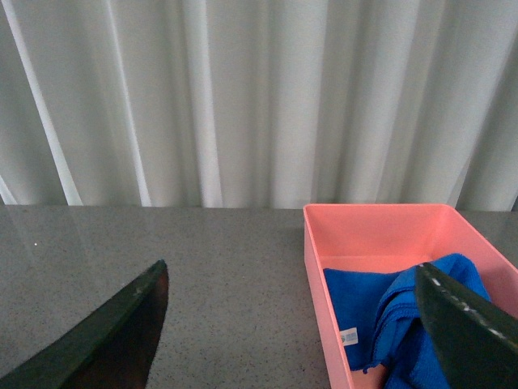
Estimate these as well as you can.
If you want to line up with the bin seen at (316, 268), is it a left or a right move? Easy: right.
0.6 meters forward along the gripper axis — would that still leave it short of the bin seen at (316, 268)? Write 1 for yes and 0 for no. 0
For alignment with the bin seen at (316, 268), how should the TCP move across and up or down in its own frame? You'd move 0.065 meters right and 0.218 meters down.
